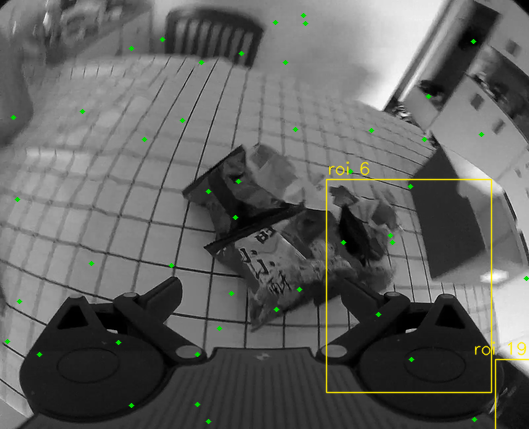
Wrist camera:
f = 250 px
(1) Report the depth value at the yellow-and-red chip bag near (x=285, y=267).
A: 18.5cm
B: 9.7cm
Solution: A
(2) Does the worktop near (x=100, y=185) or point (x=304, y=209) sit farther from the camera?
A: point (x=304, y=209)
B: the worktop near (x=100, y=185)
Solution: B
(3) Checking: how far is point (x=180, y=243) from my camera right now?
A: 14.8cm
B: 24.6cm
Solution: B
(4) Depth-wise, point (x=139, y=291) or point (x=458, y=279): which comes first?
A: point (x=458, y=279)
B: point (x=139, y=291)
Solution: B
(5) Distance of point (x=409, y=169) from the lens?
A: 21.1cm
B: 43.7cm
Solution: B
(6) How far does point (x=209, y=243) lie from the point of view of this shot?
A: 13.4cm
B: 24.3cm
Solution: B
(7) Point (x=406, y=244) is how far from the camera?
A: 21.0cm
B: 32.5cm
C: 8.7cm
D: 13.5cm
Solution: B
